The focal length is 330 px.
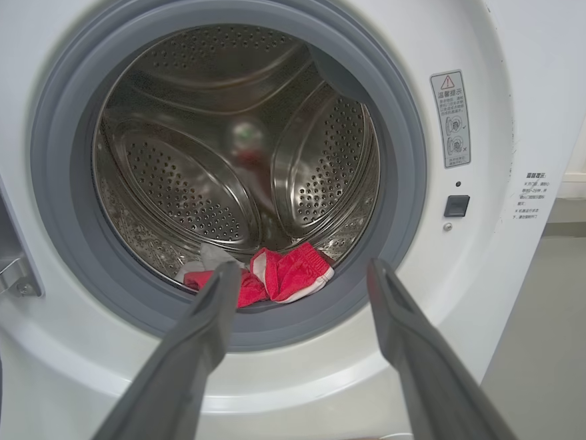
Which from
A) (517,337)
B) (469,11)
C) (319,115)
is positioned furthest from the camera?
(517,337)

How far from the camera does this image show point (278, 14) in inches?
9.02

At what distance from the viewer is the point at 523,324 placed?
83.9cm

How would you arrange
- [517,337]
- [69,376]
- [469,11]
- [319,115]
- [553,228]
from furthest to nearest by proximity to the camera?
[553,228], [517,337], [319,115], [69,376], [469,11]

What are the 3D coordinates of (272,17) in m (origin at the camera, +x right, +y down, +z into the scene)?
(-0.014, -0.140, 0.230)

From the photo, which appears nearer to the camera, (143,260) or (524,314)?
(143,260)

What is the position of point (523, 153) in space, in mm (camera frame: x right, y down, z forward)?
(203, -59, 277)

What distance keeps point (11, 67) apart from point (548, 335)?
112.5cm

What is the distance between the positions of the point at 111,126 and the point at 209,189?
7.96 inches

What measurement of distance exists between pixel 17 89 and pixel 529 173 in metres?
0.42

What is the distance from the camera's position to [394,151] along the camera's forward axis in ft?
0.93

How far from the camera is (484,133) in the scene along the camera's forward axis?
0.28m

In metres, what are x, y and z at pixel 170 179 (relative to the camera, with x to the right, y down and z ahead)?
(-0.240, -0.078, 0.647)

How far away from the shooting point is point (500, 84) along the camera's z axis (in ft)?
0.84

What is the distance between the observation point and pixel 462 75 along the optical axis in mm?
262

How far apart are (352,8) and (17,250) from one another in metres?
0.33

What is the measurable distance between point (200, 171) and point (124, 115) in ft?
0.52

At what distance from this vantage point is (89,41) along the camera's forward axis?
0.22 metres

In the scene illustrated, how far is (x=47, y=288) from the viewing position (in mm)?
296

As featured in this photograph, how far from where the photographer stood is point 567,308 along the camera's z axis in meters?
0.90

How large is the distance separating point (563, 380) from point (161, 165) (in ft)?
3.22

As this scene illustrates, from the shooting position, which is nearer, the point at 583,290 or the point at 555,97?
the point at 555,97

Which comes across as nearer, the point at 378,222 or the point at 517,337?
the point at 378,222
